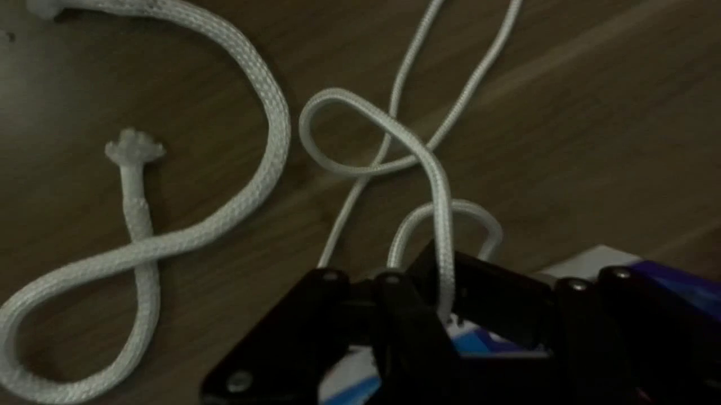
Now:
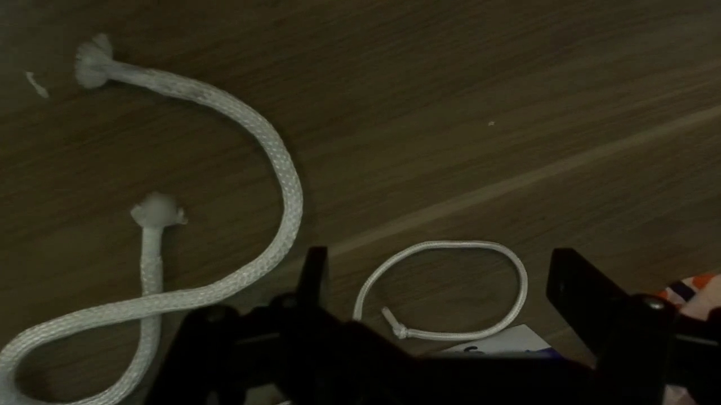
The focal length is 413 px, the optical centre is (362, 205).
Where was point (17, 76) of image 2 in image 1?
out of view
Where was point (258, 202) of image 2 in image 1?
[242, 126]
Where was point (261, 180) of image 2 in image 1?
[240, 100]
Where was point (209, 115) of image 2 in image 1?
[173, 33]
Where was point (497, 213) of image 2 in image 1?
[529, 104]
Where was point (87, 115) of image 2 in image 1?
[52, 55]
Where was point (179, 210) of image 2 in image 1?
[157, 145]
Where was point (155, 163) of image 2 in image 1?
[126, 96]
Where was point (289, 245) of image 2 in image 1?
[280, 165]
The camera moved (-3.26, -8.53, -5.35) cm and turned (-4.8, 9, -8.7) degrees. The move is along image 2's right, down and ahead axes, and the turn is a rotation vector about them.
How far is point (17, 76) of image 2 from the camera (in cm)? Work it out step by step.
In image 1: out of view, so can't triangulate
Depth ≈ 25.5 cm
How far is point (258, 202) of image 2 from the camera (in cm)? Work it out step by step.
In image 1: (242, 126)
Lens distortion: small
Without the rotation = (242, 126) rotated by (4.8, -9, 8.7) degrees = (182, 60)
Shift in y = 60 − 202 = -142 px
Pixels from centre = 60 − 205 = -145 px
Depth = (focal length × move down − pixels from centre × move ahead) ÷ shift = (413 × (-8.53) − (-145) × (-5.35)) ÷ (-142) = (-3522.89 − 775.75) ÷ (-142) = -4298.64 ÷ (-142) = 30.3 cm
